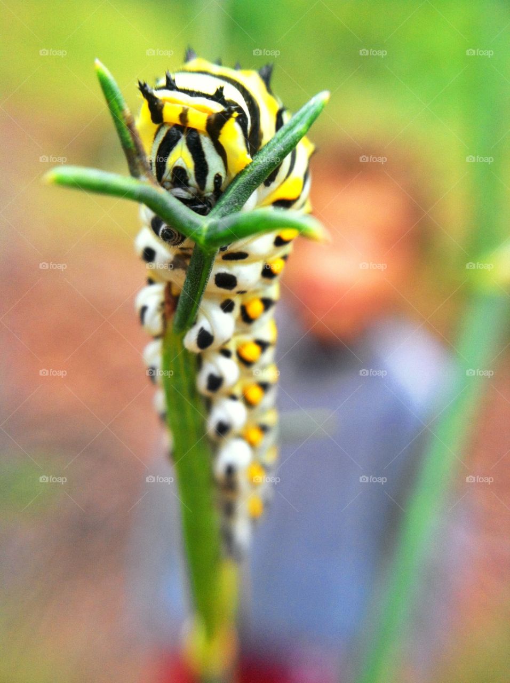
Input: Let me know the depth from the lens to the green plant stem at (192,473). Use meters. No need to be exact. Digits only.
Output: 0.06
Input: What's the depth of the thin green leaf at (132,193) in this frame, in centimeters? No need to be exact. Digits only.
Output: 4
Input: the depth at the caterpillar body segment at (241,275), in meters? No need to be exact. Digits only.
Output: 0.06
